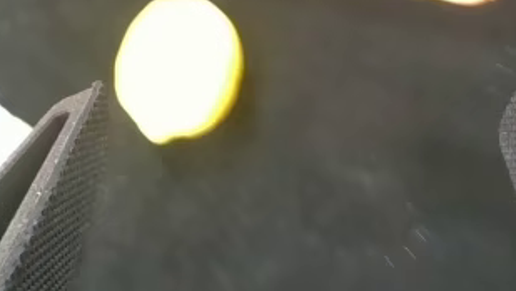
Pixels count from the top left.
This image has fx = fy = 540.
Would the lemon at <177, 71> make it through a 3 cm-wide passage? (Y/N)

N

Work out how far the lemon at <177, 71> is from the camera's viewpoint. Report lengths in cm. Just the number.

29.3

